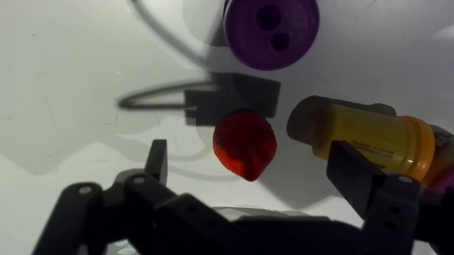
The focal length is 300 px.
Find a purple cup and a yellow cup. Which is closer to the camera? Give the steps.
Purple cup: pixel (270, 9), depth ≈ 14.1 cm
Yellow cup: pixel (392, 140), depth ≈ 18.5 cm
Compare the depths: 14.1 < 18.5
Answer: purple cup
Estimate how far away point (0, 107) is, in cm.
24.5
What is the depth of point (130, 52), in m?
0.216
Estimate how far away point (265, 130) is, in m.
0.201
